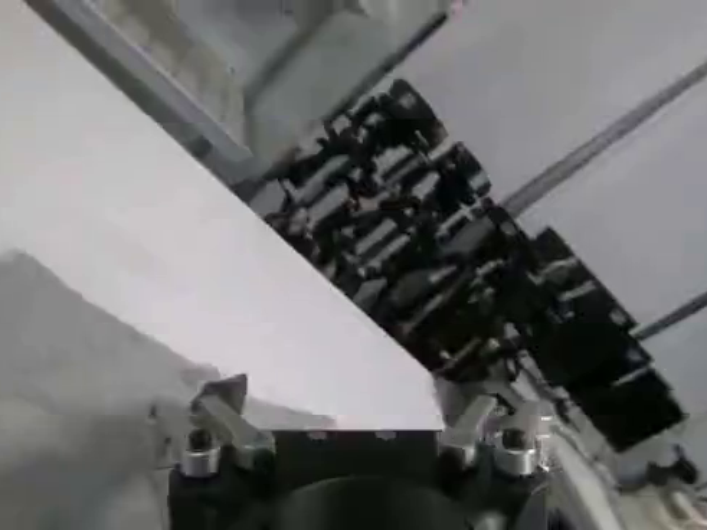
1. Give me the range from the camera to pixel (647, 314).
257 cm
2. Estimate the distance from the camera to pixel (648, 389).
190 cm
3. How distant is pixel (595, 488) from pixel (638, 64)?
142 cm
4. What distance separates pixel (638, 64) from the camera?
172 cm
5. depth from camera for pixel (595, 488)
152 cm
